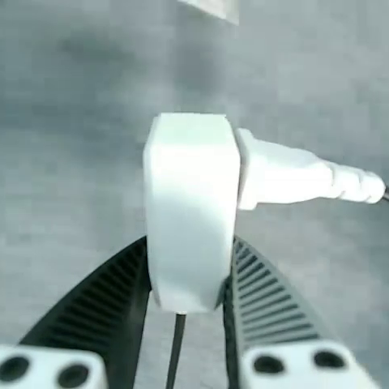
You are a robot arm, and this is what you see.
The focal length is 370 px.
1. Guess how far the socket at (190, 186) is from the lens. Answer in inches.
Maybe 3.7 in.
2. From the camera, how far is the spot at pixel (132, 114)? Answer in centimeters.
19.7 cm from the camera.
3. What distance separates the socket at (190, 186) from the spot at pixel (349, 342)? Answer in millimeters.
~149 mm
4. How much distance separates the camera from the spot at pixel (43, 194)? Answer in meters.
Roughly 0.219 m from the viewpoint.
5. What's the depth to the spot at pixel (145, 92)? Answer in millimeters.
193 mm or so.
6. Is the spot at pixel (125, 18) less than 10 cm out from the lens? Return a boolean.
false
